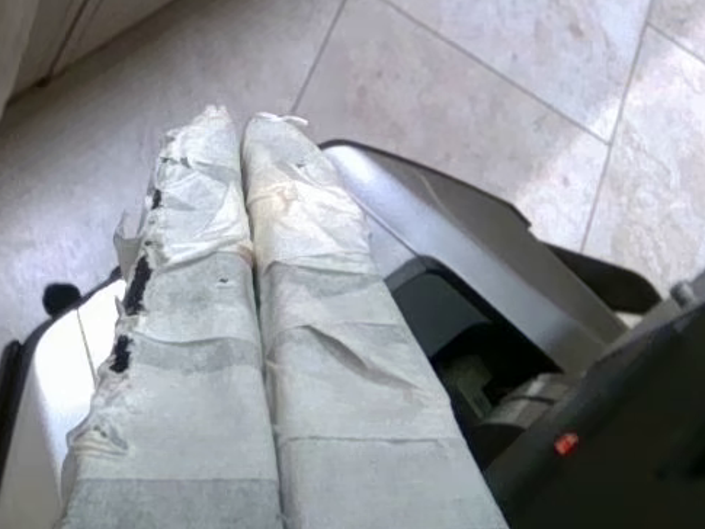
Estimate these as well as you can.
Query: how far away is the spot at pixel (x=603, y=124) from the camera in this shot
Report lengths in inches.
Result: 41.6in
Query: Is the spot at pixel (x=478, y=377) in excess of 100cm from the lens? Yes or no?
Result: No
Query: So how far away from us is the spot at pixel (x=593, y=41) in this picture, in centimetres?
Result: 107.7cm
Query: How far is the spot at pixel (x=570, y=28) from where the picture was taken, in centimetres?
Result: 106.5cm
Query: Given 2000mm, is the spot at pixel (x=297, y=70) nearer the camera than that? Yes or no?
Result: Yes
